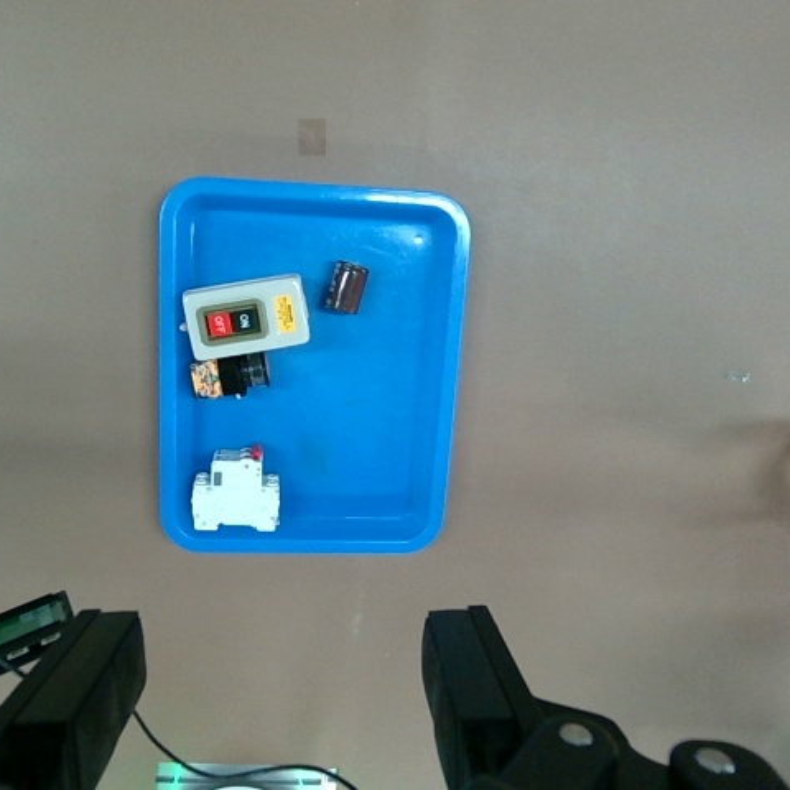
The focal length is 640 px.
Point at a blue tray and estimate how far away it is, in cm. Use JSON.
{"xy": [354, 418], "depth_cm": 60.7}
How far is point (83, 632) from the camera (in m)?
0.166
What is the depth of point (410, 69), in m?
0.540
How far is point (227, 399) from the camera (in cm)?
59.3
